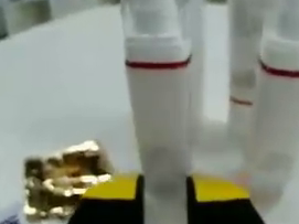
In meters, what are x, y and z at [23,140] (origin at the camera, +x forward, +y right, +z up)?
(0.198, -0.118, -0.031)

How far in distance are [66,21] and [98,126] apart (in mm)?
632

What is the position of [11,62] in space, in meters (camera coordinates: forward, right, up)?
(0.399, -0.274, 0.086)

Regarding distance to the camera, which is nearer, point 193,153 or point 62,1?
point 193,153

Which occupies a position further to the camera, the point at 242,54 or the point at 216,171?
the point at 216,171

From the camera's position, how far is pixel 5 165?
17.0 centimetres

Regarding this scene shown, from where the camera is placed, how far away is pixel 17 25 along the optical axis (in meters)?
3.006

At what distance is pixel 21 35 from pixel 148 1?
26.02 inches

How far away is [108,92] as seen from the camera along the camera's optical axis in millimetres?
267

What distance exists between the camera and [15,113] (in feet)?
0.780

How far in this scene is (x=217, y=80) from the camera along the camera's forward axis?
27.1cm

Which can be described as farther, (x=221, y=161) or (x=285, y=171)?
(x=221, y=161)

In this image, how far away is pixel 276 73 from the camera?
3.19 inches

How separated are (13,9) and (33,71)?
11.249ft

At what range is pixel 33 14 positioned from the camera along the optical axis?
3.017 meters

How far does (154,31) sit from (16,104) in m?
0.234

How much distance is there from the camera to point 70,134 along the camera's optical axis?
0.204 meters

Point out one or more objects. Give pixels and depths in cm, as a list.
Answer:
- gold foil packet (62, 179): 15.6 cm
- slim pump bottle (157, 98): 10.7 cm
